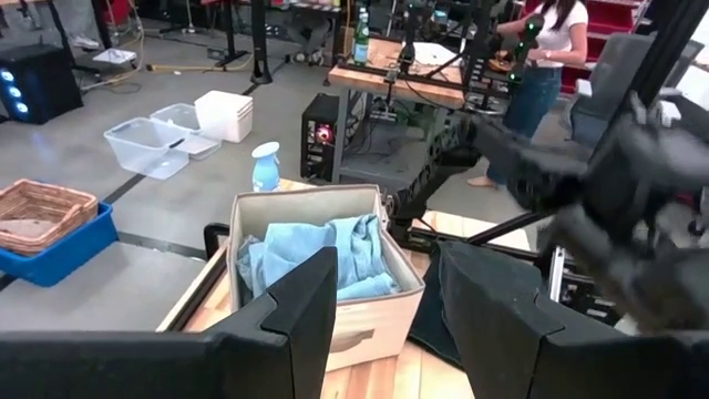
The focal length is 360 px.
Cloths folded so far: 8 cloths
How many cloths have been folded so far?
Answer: So far, 8 cloths have been folded.
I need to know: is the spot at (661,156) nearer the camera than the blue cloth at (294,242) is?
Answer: yes
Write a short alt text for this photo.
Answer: A robot gripper reaches toward a fabric bin holding light blue cloth in a busy workshop.
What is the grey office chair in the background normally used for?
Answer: Sitting on
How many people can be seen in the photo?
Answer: One person
